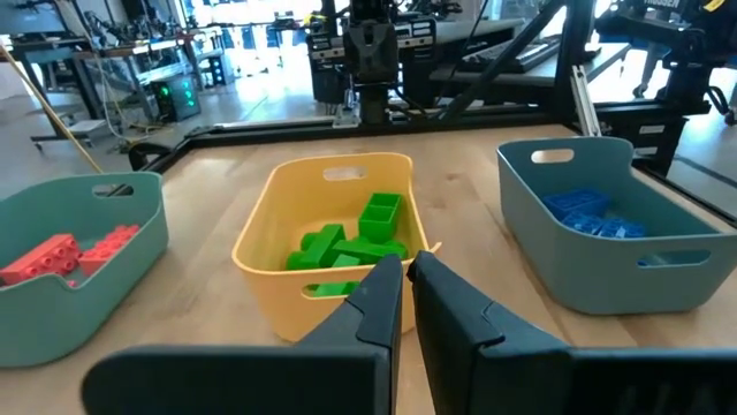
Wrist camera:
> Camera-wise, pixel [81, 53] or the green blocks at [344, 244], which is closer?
the green blocks at [344, 244]
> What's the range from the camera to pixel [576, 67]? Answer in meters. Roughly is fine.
0.67 meters
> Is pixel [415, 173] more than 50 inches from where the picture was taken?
no
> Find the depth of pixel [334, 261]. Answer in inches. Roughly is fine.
13 inches
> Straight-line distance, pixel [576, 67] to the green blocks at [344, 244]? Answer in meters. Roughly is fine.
0.59 meters
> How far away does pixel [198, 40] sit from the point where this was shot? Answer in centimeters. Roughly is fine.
489 centimeters
